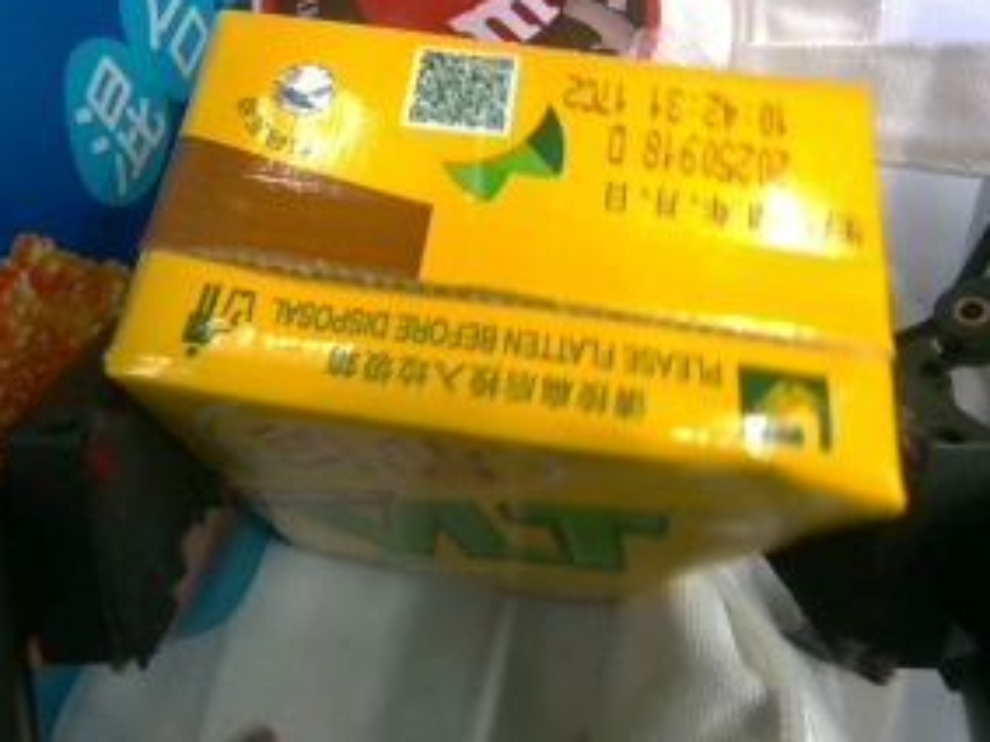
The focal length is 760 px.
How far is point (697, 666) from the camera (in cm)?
10.5
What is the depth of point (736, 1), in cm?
15.9
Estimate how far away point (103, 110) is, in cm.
7.6
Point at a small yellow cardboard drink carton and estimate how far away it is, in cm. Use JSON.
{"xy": [526, 337], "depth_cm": 5.7}
